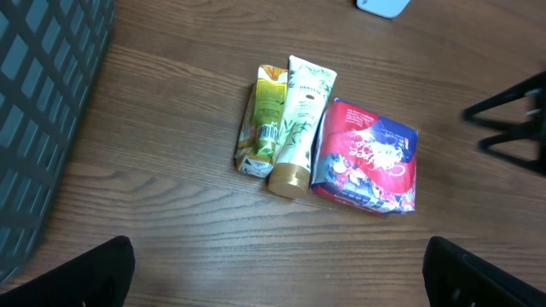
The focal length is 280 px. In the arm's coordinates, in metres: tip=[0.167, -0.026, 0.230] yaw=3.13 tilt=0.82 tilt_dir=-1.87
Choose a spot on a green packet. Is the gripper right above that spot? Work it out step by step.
Green packet: pixel (258, 133)
Where the gripper would land: (210, 247)
Gap right in the picture ~ 0.039 m
Gap up in the picture ~ 0.122 m
Picture right, in the arm's axes = (cos(yaw), sin(yaw)) = (cos(3.13), sin(3.13)) = (-1.000, 0.012)
Picture up, in the arm's axes = (-sin(yaw), cos(yaw)) = (-0.012, -1.000)
Move = gap right * picture right + gap up * picture up = 0.039 * (-1.000, 0.012) + 0.122 * (-0.012, -1.000) = (-0.040, -0.122) m
New position = tip + move = (0.167, -0.026) + (-0.040, -0.122) = (0.127, -0.148) m
Length of the move = sqrt((-0.040)**2 + (-0.122)**2) = 0.128 m
Lined up (within 0.02 m)? 0.128 >= 0.02, so no
